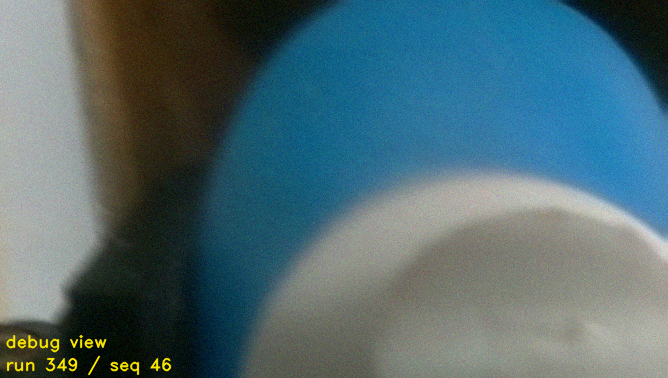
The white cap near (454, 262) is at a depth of 5.9 centimeters.
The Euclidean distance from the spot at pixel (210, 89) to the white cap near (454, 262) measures 10.5 centimeters.
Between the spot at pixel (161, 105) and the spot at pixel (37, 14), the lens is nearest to the spot at pixel (161, 105).
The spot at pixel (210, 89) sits 15.3 centimeters from the camera.
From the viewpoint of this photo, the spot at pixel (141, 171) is 9.3 centimeters away.
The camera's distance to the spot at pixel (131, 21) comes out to 11.4 centimeters.
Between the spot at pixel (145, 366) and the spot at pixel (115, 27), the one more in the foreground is the spot at pixel (145, 366).
